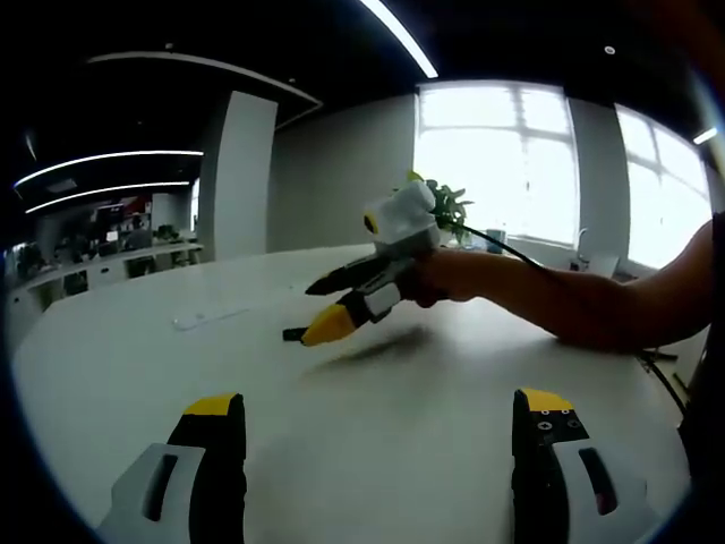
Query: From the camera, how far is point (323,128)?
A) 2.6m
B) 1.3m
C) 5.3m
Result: A) 2.6m
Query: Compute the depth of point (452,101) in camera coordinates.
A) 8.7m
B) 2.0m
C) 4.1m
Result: B) 2.0m
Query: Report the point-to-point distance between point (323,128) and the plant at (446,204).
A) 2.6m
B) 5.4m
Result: A) 2.6m
